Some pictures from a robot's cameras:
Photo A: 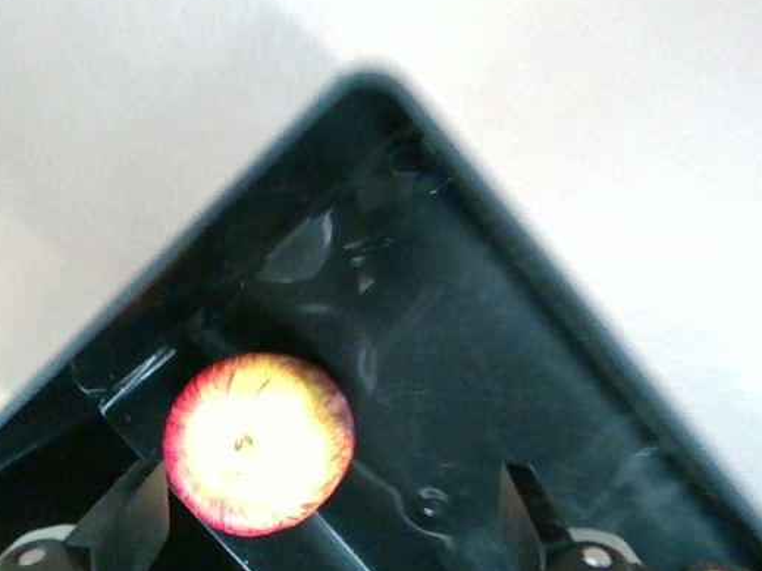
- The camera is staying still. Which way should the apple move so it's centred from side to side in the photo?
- Right
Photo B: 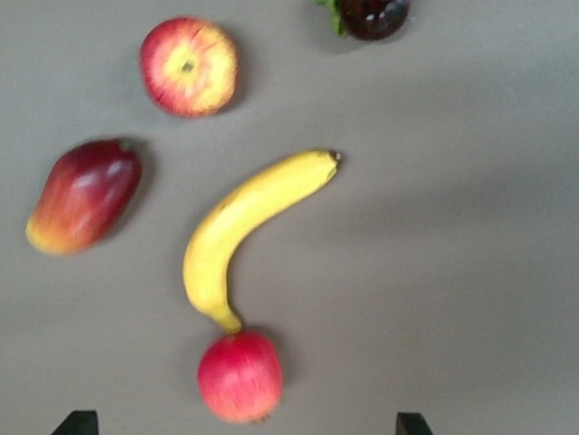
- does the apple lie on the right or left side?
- Left
